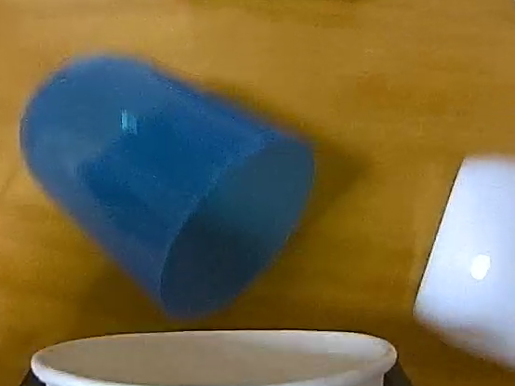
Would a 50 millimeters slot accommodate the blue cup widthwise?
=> No
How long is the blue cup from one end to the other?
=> 107 millimeters
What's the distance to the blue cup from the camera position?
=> 169 millimeters
